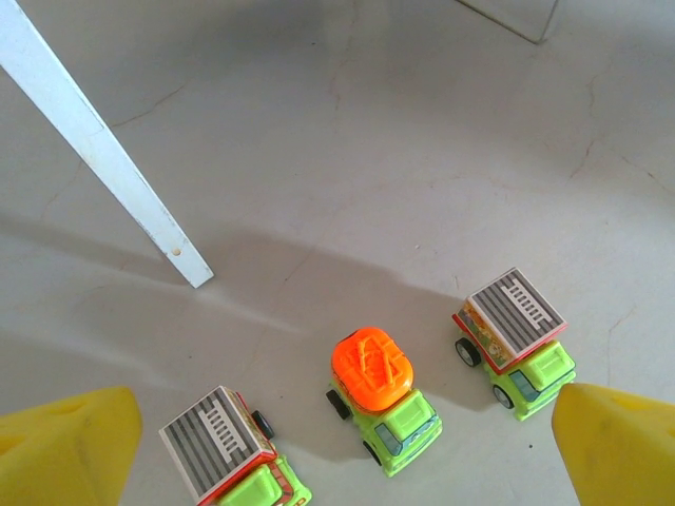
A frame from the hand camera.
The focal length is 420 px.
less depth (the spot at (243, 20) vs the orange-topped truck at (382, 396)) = the orange-topped truck at (382, 396)
